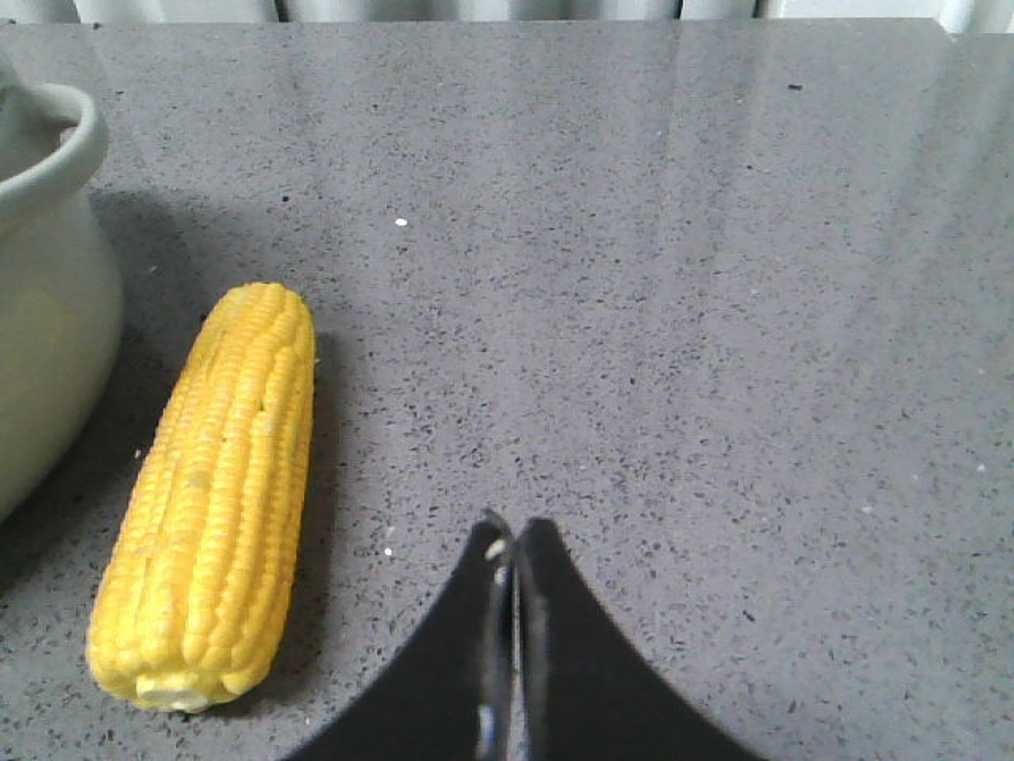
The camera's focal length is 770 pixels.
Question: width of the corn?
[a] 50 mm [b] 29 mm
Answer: a

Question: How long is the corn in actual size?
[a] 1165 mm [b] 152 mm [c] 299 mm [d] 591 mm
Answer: b

